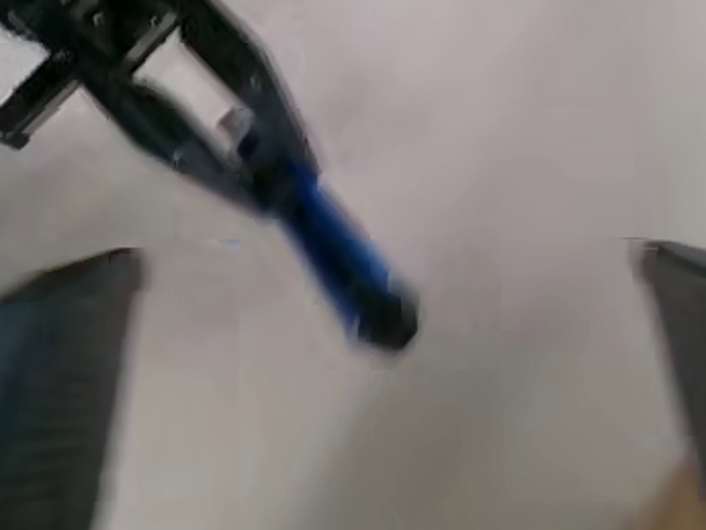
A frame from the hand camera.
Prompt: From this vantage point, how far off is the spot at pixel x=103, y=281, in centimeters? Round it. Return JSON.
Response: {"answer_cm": 9}

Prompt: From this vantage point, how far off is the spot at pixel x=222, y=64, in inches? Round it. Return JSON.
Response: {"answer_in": 8}

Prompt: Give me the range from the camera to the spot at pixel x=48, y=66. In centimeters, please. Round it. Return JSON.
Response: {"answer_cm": 19}

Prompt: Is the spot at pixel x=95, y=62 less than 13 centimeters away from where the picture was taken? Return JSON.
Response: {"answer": false}

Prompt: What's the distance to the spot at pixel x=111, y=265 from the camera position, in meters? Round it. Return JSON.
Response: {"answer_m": 0.10}

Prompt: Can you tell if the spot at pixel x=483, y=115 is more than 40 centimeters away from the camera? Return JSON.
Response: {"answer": false}

